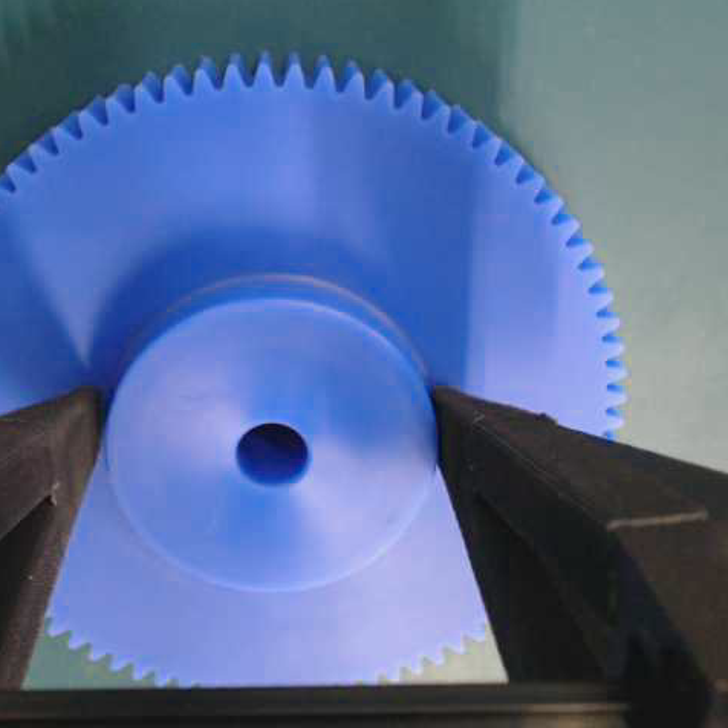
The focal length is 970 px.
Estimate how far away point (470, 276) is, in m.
0.163
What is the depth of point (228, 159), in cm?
15.5
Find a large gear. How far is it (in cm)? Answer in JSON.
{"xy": [263, 253], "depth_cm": 16.0}
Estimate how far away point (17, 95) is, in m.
0.161
